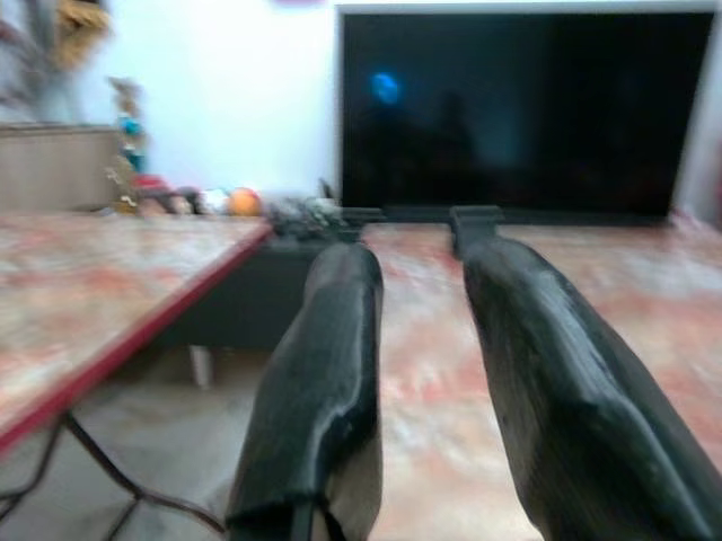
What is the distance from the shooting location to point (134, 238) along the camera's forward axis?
830 millimetres

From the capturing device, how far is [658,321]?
487mm

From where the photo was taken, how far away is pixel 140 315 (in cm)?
50.0

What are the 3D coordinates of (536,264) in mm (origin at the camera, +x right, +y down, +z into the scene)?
(31, 0, 79)

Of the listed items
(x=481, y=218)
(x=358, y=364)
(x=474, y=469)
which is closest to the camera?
(x=358, y=364)

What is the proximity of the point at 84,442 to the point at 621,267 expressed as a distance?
107.0 cm

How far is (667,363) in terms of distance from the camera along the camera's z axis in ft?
1.32

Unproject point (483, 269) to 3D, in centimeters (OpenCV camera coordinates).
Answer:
(2.4, 0.1, 8.8)

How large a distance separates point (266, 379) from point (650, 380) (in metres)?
0.05

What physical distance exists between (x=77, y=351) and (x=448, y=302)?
384 millimetres

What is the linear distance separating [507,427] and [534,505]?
0.01 m

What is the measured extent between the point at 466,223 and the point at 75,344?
50.5cm

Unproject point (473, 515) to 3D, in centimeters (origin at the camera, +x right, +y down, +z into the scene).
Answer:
(6.2, 13.6, 24.9)

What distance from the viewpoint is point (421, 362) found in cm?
40.6

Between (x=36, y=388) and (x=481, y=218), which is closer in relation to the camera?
(x=36, y=388)

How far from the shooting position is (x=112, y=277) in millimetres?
611

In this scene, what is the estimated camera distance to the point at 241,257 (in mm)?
784

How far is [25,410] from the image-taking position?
0.34 metres

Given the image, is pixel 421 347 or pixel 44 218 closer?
pixel 421 347

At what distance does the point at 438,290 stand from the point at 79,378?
0.39 m

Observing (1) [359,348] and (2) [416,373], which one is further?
(2) [416,373]

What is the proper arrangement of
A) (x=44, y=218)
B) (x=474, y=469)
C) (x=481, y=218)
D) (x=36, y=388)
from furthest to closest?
(x=44, y=218) → (x=481, y=218) → (x=36, y=388) → (x=474, y=469)

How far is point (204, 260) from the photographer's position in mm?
695
